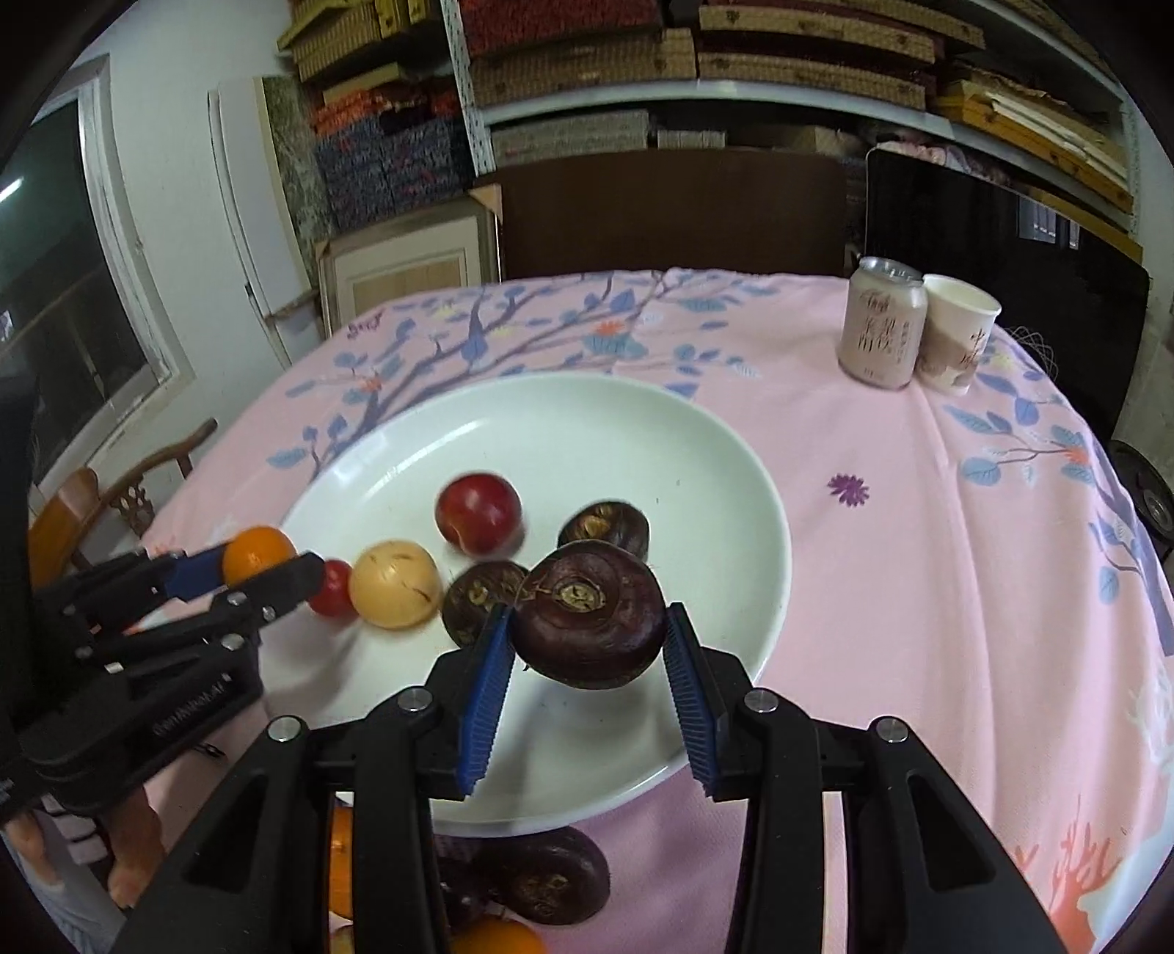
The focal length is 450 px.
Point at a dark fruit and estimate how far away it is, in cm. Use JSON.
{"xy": [588, 621], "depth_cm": 10.8}
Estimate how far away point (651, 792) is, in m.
0.14
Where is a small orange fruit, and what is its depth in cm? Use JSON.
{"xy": [254, 551], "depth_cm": 14.2}
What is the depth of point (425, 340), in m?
0.43
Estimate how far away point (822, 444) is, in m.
0.26
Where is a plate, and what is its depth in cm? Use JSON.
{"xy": [569, 439], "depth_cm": 26.7}
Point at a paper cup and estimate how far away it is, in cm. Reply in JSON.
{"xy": [947, 343], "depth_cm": 24.9}
